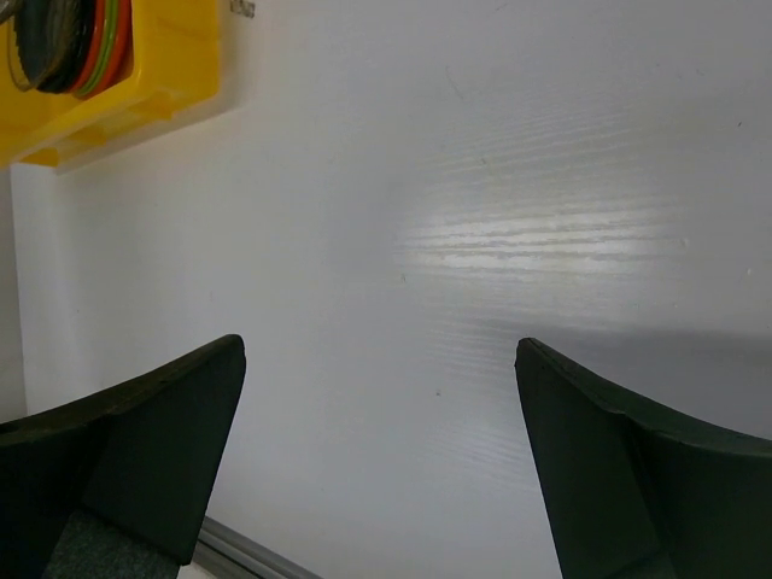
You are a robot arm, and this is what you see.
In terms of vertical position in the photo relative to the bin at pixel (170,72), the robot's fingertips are further down.
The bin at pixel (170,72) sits 30.7 cm from the camera.
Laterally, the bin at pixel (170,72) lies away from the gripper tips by 14.4 cm left.
